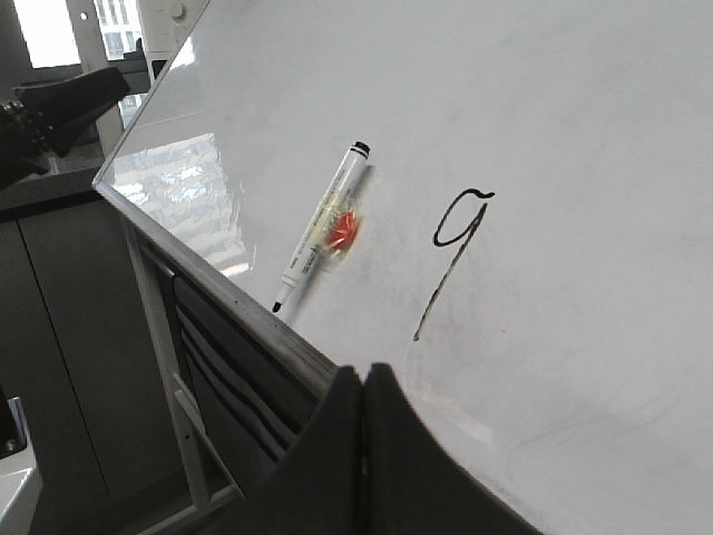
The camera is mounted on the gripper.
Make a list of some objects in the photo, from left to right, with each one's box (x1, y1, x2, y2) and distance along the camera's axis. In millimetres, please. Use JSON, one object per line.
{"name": "white marker", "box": [272, 142, 370, 312], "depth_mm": 395}
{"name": "red wrapped candy", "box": [328, 211, 356, 251], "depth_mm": 398}

